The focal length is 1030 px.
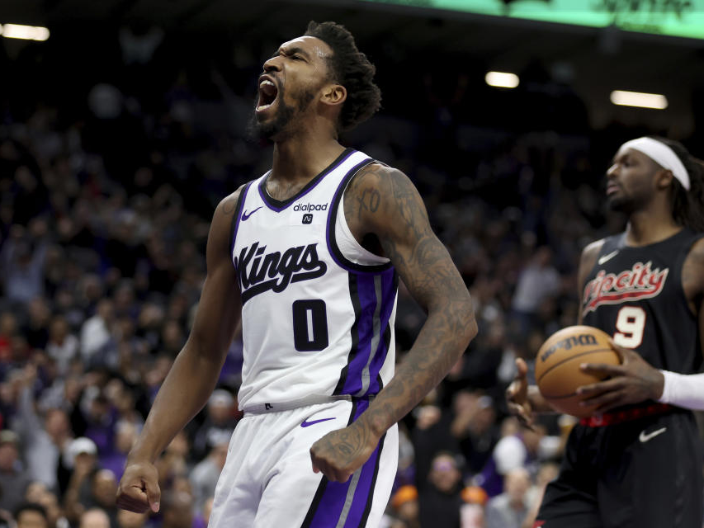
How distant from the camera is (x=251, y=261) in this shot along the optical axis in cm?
324

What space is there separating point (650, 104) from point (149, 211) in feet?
40.1

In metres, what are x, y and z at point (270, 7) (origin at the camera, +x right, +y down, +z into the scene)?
(-1.43, -4.48, 18.03)

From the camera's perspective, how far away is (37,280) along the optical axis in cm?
1287

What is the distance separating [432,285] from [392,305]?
0.28 meters

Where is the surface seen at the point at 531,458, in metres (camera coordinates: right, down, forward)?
(1.95, 2.12, 11.30)

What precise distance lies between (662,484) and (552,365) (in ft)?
2.07

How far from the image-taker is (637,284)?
4.43 m

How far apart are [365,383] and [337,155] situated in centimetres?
75

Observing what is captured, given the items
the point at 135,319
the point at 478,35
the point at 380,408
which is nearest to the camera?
the point at 380,408

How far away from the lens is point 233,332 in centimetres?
365

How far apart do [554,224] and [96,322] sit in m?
9.21

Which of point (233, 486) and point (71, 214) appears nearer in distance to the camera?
point (233, 486)

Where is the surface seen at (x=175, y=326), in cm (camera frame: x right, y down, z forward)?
(-204, 72, 1191)

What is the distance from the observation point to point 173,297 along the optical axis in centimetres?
1284

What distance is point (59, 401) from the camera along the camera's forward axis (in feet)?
34.8

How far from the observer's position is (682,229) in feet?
14.9

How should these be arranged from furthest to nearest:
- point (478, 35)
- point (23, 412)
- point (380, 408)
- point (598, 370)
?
point (478, 35) → point (23, 412) → point (598, 370) → point (380, 408)

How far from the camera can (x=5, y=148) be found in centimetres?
1454

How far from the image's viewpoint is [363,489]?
295 centimetres

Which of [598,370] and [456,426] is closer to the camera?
[598,370]

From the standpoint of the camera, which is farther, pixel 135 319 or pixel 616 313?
pixel 135 319

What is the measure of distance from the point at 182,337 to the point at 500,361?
4047 millimetres
